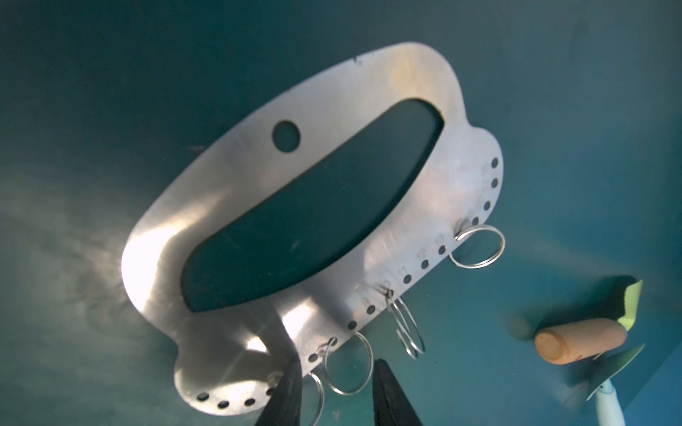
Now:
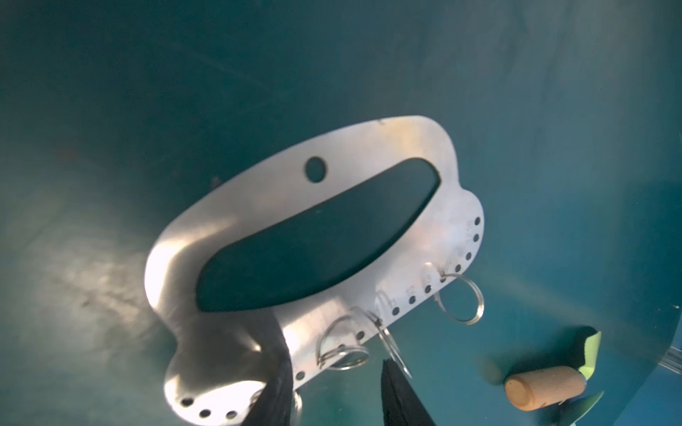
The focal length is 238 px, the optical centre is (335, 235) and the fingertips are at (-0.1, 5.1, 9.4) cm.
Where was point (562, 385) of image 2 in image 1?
[600, 336]
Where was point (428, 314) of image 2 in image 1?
[445, 274]
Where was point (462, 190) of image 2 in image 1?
[472, 129]
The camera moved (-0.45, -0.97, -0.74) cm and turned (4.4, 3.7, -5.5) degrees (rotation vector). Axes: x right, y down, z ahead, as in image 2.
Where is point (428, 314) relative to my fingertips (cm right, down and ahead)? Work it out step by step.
Match in image 1: (445, 274)
Lens distortion: small, but non-square pixels can throw off triangulation
Estimated depth ≈ 12.7 cm
Right of the camera ≈ 5.0 cm
Down from the camera ≈ 3.9 cm
From the fingertips = (right, down, depth) - fingertips = (5.0, 3.9, 12.7) - (-0.1, 5.1, 9.4) = (5.1, -1.2, 3.3) cm
Between the fingers? no
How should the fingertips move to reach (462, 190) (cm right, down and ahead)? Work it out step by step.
Match in image 1: (472, 129)
Lens distortion: small
Without the rotation = (472, 129) rotated by (-4.4, -3.7, 5.5) degrees = (457, 165)
Shift in y = 165 - 190 = -25 px
Pixels from centre = 165 - 235 = -70 px
Depth = (focal length · move down - pixels from centre · move ahead) / shift = (238 · (-0.97) - (-70) · (-0.74)) / (-25) = (-230.86 - 51.8) / (-25) = -282.66 / (-25) = 11.3 cm
Right of the camera = (x - centre x) · depth / focal length = (462 - 335) · 11.3 / 238 = 6.0 cm
Down from the camera = (y - centre y) · depth / focal length = (190 - 235) · 11.3 / 238 = -2.1 cm
From the fingertips = (right, down, depth) - fingertips = (6.0, -2.1, 11.3) - (-0.1, 5.1, 9.4) = (6.1, -7.2, 1.9) cm
Between the fingers? no
